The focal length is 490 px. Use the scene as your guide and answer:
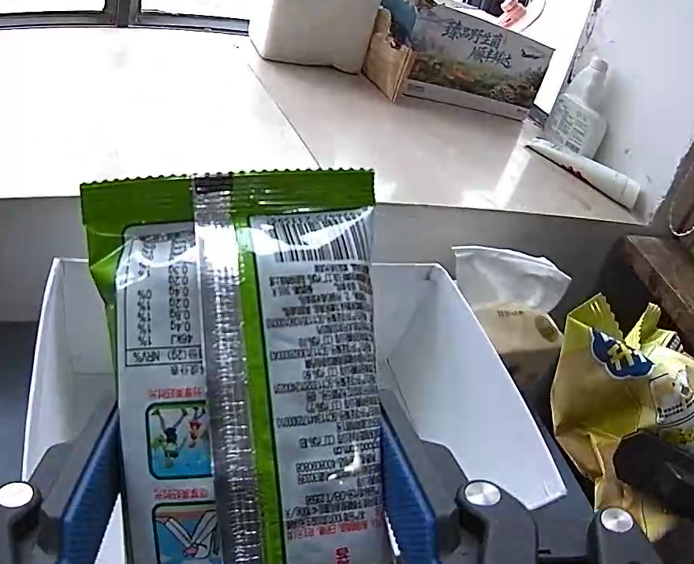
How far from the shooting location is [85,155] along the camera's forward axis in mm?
343

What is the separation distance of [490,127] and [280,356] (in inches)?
27.82

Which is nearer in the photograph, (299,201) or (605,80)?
(299,201)

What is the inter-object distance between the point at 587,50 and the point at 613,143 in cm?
17.2

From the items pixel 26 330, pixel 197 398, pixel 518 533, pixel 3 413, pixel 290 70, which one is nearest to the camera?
pixel 518 533

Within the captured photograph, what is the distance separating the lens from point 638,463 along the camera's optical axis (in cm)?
13.8

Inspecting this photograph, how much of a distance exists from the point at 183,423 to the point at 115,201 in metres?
0.060

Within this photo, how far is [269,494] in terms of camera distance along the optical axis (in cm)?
9.2

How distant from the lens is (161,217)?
0.114 metres

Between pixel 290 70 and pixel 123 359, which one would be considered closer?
pixel 123 359

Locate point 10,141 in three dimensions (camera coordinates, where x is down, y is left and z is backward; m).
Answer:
(-0.123, 0.282, -0.328)

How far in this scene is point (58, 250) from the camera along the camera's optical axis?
320mm

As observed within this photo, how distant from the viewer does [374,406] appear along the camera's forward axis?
0.104 m

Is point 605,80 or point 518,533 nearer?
point 518,533

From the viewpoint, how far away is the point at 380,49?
65.6 cm

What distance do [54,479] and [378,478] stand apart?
2.62 inches

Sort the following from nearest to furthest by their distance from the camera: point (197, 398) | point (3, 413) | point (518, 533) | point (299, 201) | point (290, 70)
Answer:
1. point (518, 533)
2. point (197, 398)
3. point (299, 201)
4. point (3, 413)
5. point (290, 70)

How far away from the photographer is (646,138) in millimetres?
637

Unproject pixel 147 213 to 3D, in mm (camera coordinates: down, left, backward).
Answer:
(-17, 50, -114)

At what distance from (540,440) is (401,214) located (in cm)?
23.5

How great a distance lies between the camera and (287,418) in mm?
98

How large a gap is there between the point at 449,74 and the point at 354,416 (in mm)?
711

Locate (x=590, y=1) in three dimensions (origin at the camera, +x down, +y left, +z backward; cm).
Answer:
(-48.1, -46.2, -68.1)
